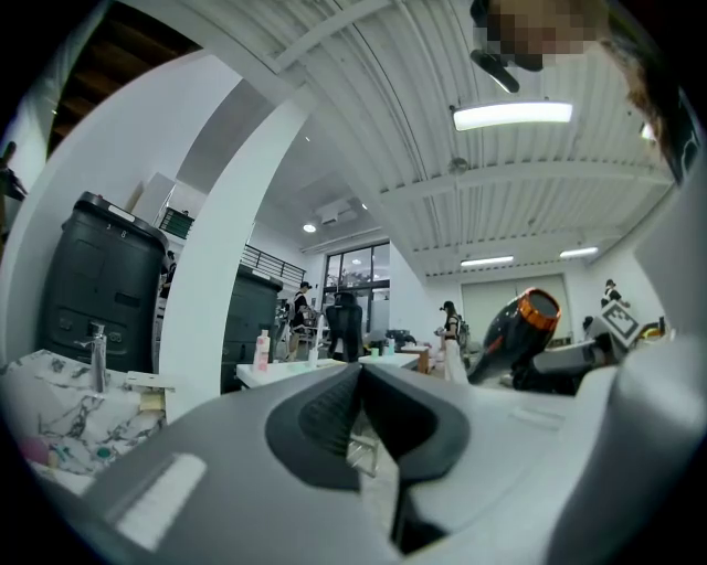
So how far is the white pillar seen at 215,299 from the pink bottle seen at 262,352? No need to be exact. Spell it out.
Answer: thirty-seven centimetres
Give me the range from the camera to the white pillar seen at 215,299. No need to be exact. Spell it out.
Answer: forty-nine centimetres
Say which is nearer to the lens: the pink bottle seen at 262,352 or point 358,334.
Answer: the pink bottle seen at 262,352
What depth does the camera see point 381,280 at? No need to be exact. Spell it out.
Answer: six hundred one centimetres
What distance is point 309,234 from the camera at? No need to be exact. Spell it out.
Answer: six hundred ninety centimetres
